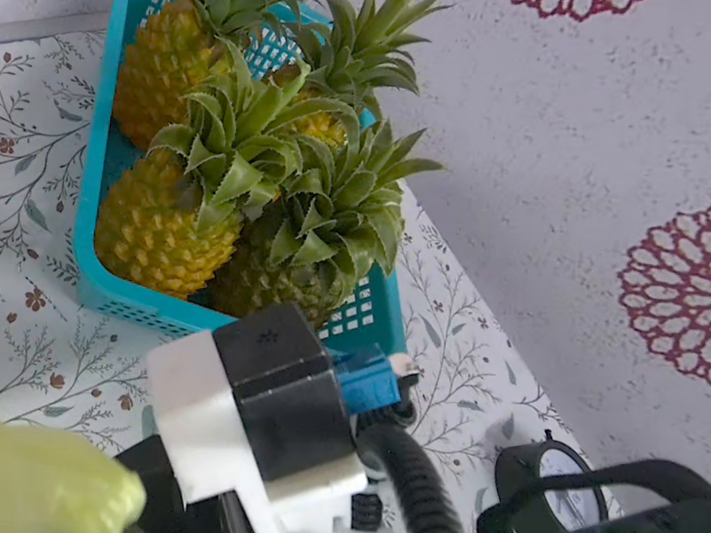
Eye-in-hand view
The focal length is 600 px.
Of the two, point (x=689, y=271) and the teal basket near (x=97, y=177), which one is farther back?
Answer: Point (x=689, y=271)
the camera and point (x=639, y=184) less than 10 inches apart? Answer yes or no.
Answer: No
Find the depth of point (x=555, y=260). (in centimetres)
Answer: 79.9 centimetres
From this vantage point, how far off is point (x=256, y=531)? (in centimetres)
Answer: 14.8 centimetres
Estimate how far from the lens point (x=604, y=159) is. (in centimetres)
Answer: 73.8 centimetres
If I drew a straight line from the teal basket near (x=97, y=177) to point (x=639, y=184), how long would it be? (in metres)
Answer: 0.557 metres
